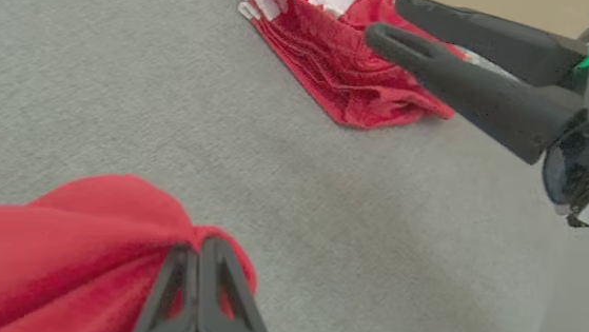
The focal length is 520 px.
1. Tell me how far into the scene point <457, 94> sits, measured from the camera. Reply in plain English.
About 8.0 inches from the camera.
2. Is point <71, 163> more in the foreground than point <370, 159>? True or false?
True.
3. Depth to point <537, 217>, please. Reply in plain English.
About 16.9 inches.
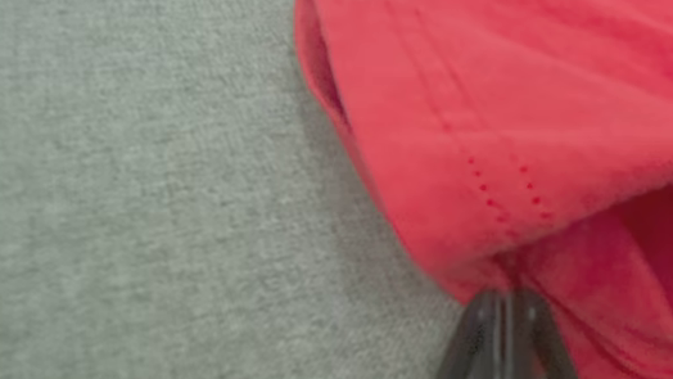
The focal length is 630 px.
4. Tell me how far into the scene point <278, 118> sits, measured from the camera. Reply in plain English.
About 5.0 inches from the camera.
5. Is point <297, 93> more in the foreground than point <511, 334>? True or false?
False.
6. Depth to point <34, 184>, please. Reply in plain English.
About 4.5 inches.
